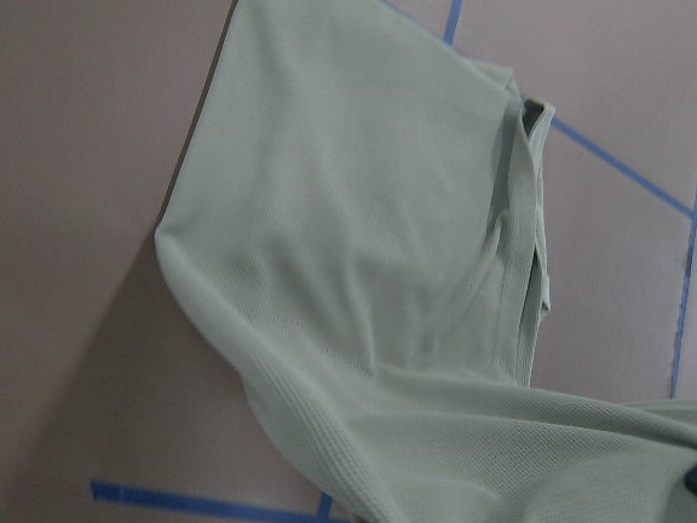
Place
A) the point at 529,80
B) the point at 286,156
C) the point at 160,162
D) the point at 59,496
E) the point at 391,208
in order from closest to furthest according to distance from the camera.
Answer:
the point at 59,496
the point at 160,162
the point at 286,156
the point at 391,208
the point at 529,80

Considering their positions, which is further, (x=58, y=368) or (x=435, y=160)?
(x=435, y=160)

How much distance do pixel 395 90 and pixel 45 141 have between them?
0.849 ft

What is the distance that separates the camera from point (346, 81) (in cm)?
43.9

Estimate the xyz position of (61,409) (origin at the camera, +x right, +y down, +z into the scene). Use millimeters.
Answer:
(-170, 88, 334)

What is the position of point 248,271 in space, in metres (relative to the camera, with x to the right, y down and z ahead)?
(-0.068, 0.007, 0.388)

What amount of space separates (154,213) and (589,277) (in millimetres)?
423

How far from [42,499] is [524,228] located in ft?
1.386

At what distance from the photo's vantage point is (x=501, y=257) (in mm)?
504

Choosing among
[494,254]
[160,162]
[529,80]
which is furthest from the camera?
[529,80]

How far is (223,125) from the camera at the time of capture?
391 millimetres

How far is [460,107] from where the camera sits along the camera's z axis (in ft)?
1.630

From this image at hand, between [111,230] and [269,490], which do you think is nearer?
[111,230]

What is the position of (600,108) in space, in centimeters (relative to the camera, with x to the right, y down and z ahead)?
(26.8, -16.3, 59.6)

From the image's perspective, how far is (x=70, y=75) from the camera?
1.159 feet

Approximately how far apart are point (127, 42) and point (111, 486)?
280 millimetres

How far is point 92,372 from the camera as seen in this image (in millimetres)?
344

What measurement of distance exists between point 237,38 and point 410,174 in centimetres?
16.7

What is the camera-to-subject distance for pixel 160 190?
1.220 ft

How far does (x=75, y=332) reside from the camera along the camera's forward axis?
13.45 inches

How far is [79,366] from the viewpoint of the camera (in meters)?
0.341

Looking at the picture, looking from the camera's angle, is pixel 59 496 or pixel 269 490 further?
pixel 269 490

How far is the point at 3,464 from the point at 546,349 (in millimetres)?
438
